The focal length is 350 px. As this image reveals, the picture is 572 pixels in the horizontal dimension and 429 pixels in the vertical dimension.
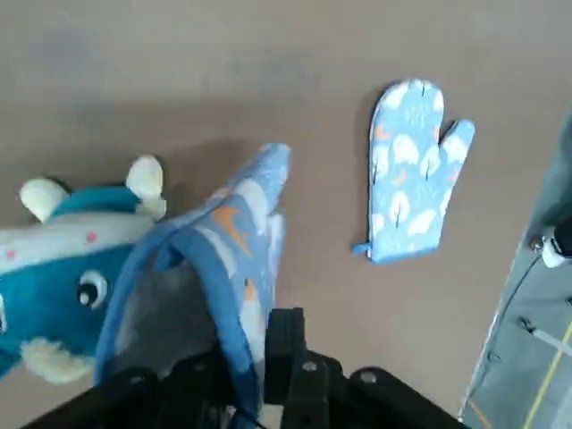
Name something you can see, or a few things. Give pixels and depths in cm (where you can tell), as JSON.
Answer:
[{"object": "mitt", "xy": [234, 228]}, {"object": "doll", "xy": [54, 258], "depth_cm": 21.8}]

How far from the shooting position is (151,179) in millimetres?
358

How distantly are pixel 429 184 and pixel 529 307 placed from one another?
227.3cm

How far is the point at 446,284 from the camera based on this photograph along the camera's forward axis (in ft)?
2.062

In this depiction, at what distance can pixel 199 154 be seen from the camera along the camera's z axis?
0.396 metres

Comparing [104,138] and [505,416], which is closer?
[104,138]

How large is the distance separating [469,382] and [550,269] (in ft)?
5.837

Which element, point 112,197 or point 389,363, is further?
point 389,363

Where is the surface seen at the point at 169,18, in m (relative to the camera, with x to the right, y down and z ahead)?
(-0.117, -0.196, 0.335)

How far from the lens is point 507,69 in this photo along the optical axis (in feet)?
1.600

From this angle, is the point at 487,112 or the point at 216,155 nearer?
the point at 216,155

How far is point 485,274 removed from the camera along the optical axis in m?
0.653

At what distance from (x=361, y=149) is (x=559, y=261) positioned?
2021 millimetres

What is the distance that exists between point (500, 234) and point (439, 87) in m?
0.316

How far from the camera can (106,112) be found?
0.349 meters

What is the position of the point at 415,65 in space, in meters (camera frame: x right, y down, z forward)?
(0.162, -0.196, 0.440)

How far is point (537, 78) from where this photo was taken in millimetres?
510

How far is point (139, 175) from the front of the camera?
0.354 metres
